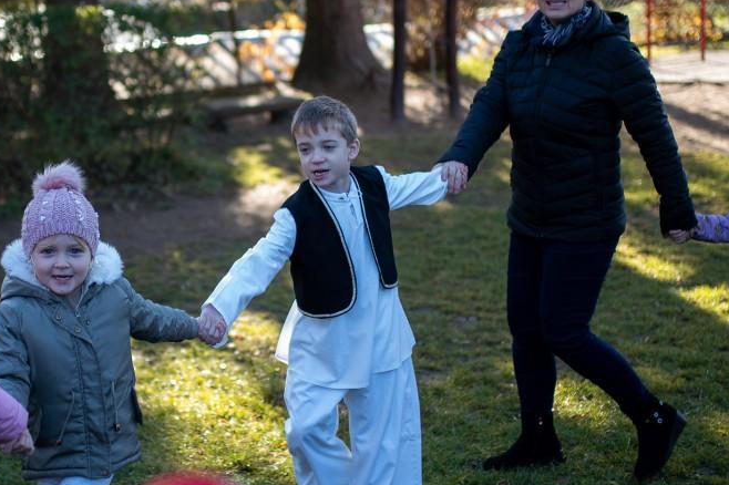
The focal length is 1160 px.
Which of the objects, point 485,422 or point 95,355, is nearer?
point 95,355

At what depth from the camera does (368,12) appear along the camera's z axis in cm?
2364

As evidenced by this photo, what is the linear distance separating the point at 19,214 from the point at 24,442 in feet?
26.7

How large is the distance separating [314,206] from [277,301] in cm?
408

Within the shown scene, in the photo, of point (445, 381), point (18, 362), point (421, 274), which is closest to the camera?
point (18, 362)

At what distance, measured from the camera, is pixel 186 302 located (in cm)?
828

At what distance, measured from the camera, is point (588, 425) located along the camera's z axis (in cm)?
581

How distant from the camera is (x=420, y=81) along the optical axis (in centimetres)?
1862

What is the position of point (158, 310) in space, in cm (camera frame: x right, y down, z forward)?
(-71, 23, 394)

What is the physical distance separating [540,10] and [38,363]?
2629mm

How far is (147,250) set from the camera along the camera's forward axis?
986 centimetres

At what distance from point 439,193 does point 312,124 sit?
794 millimetres

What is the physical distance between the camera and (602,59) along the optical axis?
16.1 feet

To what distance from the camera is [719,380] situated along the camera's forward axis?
636 cm

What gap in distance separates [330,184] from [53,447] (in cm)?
142

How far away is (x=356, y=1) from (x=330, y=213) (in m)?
12.9

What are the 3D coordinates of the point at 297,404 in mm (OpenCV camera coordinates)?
(-257, 617, 4377)

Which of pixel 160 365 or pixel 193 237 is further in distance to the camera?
pixel 193 237

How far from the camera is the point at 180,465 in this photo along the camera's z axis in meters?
5.52

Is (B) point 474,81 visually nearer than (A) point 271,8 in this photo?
Yes

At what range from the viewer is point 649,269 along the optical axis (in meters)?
8.61

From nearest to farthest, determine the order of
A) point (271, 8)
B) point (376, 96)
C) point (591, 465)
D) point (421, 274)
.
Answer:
point (591, 465)
point (421, 274)
point (376, 96)
point (271, 8)

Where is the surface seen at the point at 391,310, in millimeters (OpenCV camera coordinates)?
(100, 261, 4438)
